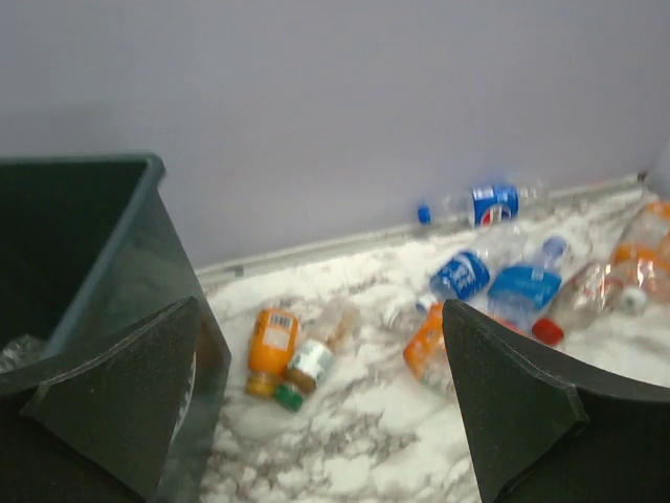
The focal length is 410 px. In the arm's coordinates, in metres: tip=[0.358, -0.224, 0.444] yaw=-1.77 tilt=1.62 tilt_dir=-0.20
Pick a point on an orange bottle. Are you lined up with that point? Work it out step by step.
Orange bottle: pixel (275, 330)
Where the gripper would land if lowered vertically: below the image
Offset right in the image: about -0.107 m
Offset up in the image: about 0.223 m
Image right, in the arm's axes = (cos(yaw), sin(yaw)) = (cos(-1.77), sin(-1.77)) = (-0.198, -0.980)
Image up, in the arm's axes = (-sin(yaw), cos(yaw)) = (0.980, -0.198)
Move = offset right * image right + offset up * image up = -0.107 * (-0.198, -0.980) + 0.223 * (0.980, -0.198) = (0.240, 0.061) m
Goal = tip + move = (0.358, -0.224) + (0.240, 0.061) = (0.598, -0.163) m
Length of the move = sqrt(0.240^2 + 0.061^2) = 0.248 m
Lined up (within 0.02 m)? 0.248 >= 0.02, so no
